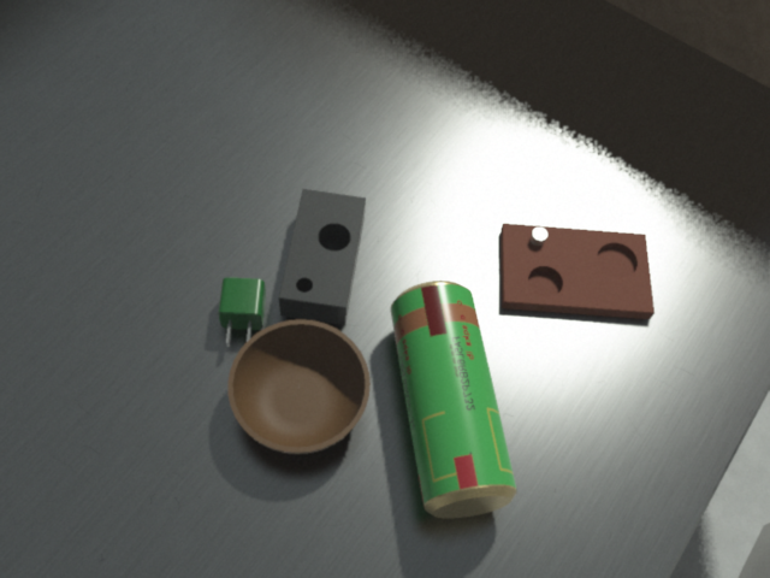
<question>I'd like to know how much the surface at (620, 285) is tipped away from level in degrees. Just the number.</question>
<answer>0</answer>
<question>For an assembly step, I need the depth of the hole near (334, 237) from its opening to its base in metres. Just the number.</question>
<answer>0.016</answer>
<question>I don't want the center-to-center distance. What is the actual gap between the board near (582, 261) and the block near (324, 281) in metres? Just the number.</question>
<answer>0.096</answer>
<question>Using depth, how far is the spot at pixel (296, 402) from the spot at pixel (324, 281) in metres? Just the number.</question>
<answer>0.079</answer>
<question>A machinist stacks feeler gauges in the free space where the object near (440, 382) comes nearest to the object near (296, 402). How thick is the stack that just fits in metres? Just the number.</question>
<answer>0.020</answer>
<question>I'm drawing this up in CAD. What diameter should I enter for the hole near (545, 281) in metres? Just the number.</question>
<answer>0.024</answer>
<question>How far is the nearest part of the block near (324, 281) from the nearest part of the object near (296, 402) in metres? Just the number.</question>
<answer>0.014</answer>
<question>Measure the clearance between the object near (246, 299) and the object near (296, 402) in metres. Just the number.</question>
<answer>0.007</answer>
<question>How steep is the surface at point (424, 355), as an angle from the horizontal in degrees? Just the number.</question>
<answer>34</answer>
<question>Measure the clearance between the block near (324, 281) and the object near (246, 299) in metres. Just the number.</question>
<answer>0.010</answer>
